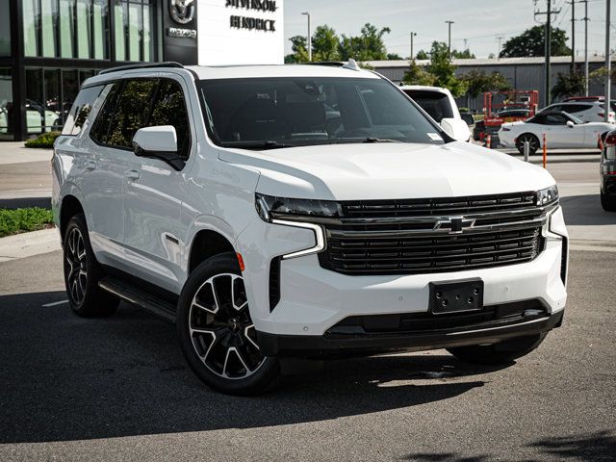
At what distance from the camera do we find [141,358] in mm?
6684

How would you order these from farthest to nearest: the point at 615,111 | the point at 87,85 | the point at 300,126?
the point at 615,111 → the point at 87,85 → the point at 300,126

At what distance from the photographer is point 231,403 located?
5527 mm

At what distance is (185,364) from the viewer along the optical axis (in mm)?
6484

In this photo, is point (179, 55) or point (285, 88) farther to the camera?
point (179, 55)

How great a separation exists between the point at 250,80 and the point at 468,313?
8.07 ft

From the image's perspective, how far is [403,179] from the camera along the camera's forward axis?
17.1ft

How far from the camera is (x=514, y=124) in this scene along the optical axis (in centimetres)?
3262

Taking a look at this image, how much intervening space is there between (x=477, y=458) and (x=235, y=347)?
1.69 metres

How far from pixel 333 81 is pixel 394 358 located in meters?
2.03

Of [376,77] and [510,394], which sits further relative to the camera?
[376,77]

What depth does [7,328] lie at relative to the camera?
767 centimetres

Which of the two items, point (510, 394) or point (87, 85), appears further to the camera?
point (87, 85)

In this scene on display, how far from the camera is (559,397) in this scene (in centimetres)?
554

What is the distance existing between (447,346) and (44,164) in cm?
2583

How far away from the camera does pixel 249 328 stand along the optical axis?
5562mm

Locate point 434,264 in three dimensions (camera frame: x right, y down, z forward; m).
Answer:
(0.68, 0.18, 5.21)

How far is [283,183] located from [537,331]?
5.59ft

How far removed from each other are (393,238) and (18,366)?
2.85 meters

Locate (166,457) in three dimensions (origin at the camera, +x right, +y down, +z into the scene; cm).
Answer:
(-68, 108, 464)

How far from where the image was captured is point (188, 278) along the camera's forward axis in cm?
591

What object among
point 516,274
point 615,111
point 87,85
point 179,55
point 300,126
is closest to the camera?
point 516,274

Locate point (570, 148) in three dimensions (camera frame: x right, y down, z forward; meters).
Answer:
(8.87, -2.78, 32.97)
